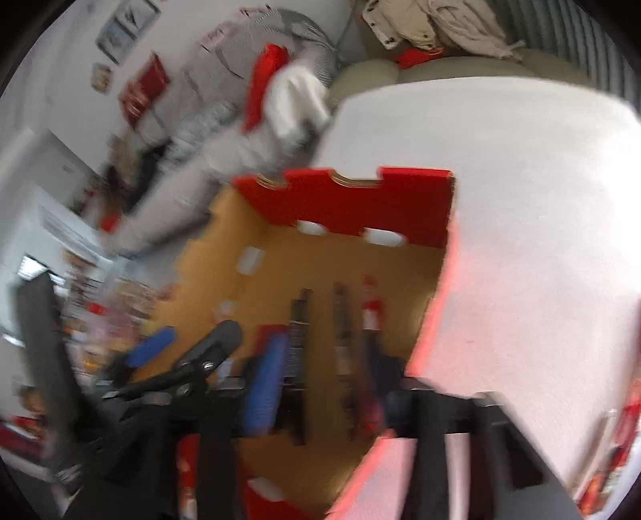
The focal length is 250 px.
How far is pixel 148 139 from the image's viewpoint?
1410 mm

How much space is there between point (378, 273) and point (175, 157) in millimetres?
1622

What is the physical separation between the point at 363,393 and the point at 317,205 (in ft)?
0.573

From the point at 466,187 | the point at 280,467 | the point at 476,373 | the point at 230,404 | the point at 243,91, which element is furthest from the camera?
the point at 243,91

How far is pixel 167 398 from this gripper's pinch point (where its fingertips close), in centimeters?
8.4

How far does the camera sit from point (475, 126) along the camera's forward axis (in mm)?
250

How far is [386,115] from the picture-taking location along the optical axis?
350 mm

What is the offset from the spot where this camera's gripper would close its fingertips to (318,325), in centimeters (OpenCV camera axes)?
(-0.5, 1.2, 9.9)

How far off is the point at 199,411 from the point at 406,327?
6.51 inches

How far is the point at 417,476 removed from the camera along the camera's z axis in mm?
42

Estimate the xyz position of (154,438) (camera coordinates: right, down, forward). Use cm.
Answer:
(-5.3, 5.2, 5.0)

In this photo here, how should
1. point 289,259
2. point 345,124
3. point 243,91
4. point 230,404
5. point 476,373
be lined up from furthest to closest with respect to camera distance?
point 243,91 → point 345,124 → point 289,259 → point 476,373 → point 230,404

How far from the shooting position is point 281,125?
29.66 inches

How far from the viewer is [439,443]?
1.99 inches

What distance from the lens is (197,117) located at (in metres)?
1.180

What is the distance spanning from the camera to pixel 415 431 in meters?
0.061

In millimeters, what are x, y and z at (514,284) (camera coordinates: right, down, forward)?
(158, 9, 159)

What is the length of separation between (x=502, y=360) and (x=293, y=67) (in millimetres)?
962

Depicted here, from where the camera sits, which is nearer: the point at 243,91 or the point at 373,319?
the point at 373,319

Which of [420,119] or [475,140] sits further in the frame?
[420,119]

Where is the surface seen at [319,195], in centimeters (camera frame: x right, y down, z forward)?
(-0.4, -7.1, 21.8)

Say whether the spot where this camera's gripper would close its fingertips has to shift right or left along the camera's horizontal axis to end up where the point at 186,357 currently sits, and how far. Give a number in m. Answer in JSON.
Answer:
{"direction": "left", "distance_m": 0.076}

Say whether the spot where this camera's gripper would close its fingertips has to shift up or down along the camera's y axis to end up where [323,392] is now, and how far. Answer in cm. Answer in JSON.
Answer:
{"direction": "down", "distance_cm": 6.6}

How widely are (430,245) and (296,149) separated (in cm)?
84.9

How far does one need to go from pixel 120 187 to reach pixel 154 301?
210.6cm

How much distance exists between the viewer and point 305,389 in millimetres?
203

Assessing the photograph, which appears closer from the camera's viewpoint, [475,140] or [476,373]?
[476,373]
